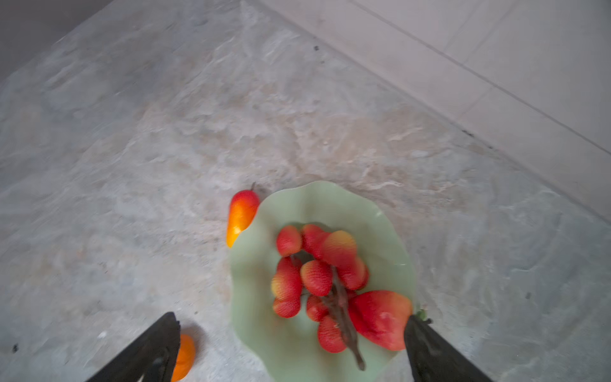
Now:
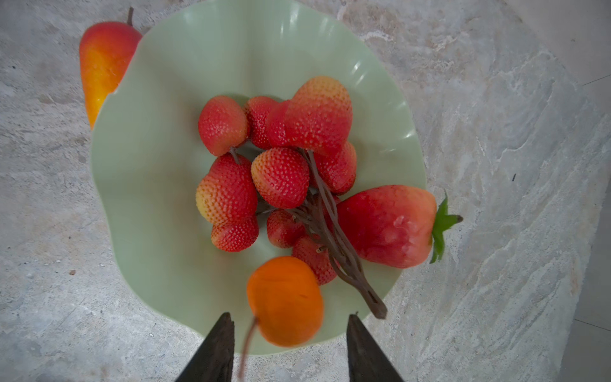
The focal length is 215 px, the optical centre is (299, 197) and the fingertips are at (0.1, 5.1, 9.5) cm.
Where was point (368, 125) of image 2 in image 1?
[378, 247]
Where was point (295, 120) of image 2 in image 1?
[324, 252]
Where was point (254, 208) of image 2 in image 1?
[300, 292]
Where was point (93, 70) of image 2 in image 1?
[235, 214]
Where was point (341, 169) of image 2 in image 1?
[352, 277]
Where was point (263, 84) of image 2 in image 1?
[313, 216]
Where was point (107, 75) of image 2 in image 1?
[241, 216]
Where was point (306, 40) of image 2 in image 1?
[338, 200]
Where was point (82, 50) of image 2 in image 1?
[232, 204]
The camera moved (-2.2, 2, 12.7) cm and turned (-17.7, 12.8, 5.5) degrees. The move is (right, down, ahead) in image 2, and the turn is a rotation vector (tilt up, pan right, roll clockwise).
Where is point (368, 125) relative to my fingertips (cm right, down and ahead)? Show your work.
In image 1: (378, 247)
Lens distortion: small, but non-square pixels can throw off triangulation
Depth ≈ 19.5 cm
Right of the camera ≈ 6.3 cm
Down from the camera ≈ -6.1 cm
Offset = (right, down, depth) - fingertips = (6.3, -6.1, 19.5) - (0.1, 5.1, 9.5) = (6.2, -11.2, 10.0) cm
Between the fingers? no
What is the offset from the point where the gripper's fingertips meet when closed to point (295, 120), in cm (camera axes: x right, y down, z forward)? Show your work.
In image 1: (324, 252)
Lens distortion: small, but non-square pixels can throw off triangulation
Depth ≈ 12.5 cm
Right of the camera ≈ -0.2 cm
Down from the camera ≈ -4.2 cm
Offset = (right, down, depth) - fingertips = (-0.2, -4.2, 12.5) - (0.1, 5.1, 9.5) = (-0.3, -9.3, 3.0) cm
Between the fingers? no
